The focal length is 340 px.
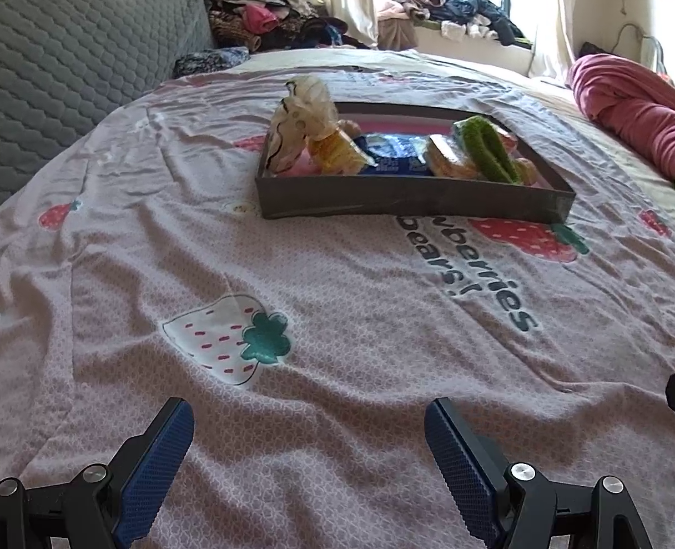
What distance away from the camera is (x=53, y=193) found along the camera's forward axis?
1.044 feet

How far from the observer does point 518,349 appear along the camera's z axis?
0.17m

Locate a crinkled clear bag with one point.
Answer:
[301,118]

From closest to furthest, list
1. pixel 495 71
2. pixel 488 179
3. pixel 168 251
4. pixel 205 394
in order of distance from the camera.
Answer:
pixel 205 394 → pixel 168 251 → pixel 488 179 → pixel 495 71

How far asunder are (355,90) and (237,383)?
55.8 centimetres

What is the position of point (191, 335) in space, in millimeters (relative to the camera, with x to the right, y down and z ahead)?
(-81, 33, 177)

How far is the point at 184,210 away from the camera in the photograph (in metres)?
0.28

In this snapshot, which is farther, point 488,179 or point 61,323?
point 488,179

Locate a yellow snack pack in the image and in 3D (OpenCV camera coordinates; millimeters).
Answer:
[337,151], at (1, -110, 294)

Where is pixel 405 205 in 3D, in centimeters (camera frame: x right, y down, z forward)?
(5.7, -5.8, 28.0)

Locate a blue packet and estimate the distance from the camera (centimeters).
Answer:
(393, 154), 31.0 centimeters

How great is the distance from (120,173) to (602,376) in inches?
19.82

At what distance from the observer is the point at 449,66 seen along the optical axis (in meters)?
1.09

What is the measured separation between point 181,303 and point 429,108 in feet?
1.37

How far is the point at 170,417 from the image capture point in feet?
0.30

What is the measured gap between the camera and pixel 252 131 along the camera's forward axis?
0.42 m

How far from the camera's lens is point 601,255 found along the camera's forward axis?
24.5 centimetres

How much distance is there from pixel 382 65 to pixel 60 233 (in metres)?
1.04

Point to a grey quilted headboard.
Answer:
[1, 79]

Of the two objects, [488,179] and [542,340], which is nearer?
[542,340]

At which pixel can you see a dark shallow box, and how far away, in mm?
(412, 198), 276 mm

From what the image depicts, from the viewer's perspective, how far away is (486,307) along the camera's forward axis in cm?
19.2

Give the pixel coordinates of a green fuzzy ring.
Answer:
(487, 151)
